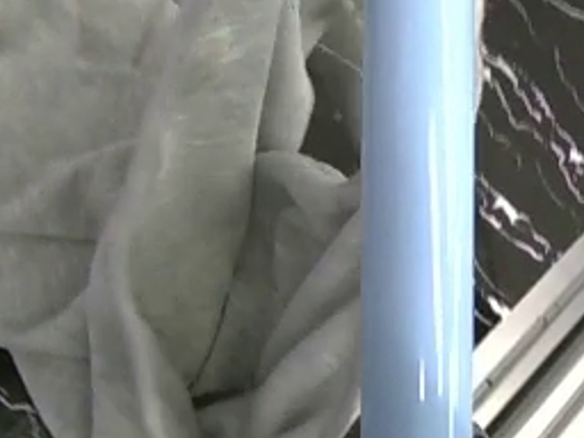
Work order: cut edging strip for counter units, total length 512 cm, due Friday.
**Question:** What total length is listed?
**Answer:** The total length listed is 512 cm.

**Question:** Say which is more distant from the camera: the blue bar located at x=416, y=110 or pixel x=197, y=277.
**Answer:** Pixel x=197, y=277.

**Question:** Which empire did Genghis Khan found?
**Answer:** The Mongol Empire

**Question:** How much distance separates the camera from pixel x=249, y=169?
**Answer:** 12.5 inches.

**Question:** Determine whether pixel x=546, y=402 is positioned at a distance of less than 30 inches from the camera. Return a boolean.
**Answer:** True

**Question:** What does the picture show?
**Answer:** It shows a glossy light-blue bar in front of a rumpled grey cloth on a black, white-veined surface.

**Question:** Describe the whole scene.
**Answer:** A crumpled grey cloth lies over a black surface with white, marble-like veins. A smooth, glossy light-blue bar runs from top to bottom in front of it, right of centre. Pale metallic-looking rails cross the lower right corner.

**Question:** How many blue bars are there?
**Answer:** Just one

